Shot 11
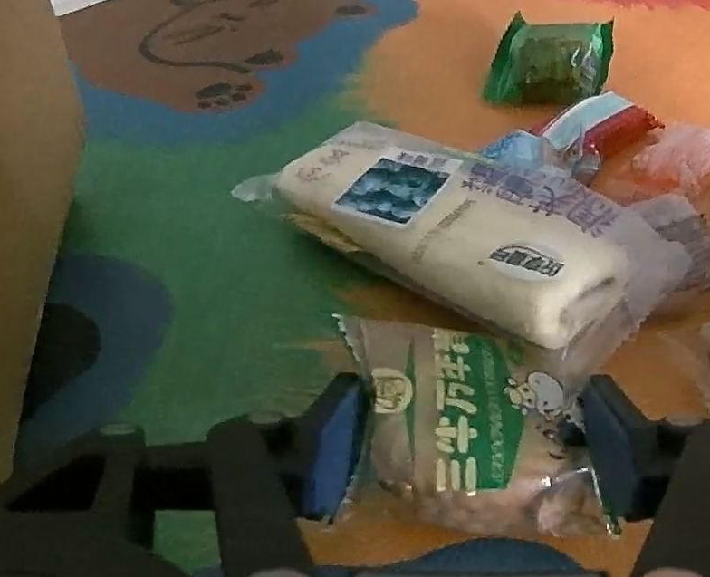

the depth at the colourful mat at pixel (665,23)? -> 36.9 centimeters
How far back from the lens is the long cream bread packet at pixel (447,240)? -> 18.0 centimeters
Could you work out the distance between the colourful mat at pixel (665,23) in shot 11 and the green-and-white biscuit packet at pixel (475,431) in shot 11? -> 34.4 centimeters
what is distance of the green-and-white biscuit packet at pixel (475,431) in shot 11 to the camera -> 14.2 centimeters
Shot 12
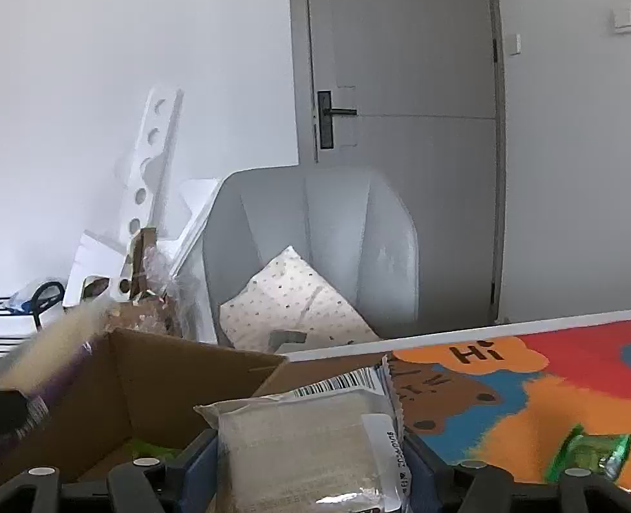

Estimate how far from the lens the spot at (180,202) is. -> 181.1 centimeters
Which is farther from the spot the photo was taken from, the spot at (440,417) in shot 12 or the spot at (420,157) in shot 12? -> The spot at (420,157) in shot 12
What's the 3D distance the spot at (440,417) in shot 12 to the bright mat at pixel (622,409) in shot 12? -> 17.6 centimeters
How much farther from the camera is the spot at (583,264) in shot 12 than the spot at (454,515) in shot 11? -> 127.6 centimeters
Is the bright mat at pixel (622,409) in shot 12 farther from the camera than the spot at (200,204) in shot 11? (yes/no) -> Yes
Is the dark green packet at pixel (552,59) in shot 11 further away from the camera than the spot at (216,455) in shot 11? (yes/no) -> Yes
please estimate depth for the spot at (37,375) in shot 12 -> 19.6 centimeters
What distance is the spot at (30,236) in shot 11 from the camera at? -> 17.5 centimeters
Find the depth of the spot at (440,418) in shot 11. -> 14.5 centimeters
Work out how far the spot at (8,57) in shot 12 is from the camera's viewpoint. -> 162.4 centimeters
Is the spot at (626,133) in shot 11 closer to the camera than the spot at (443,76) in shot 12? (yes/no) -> Yes
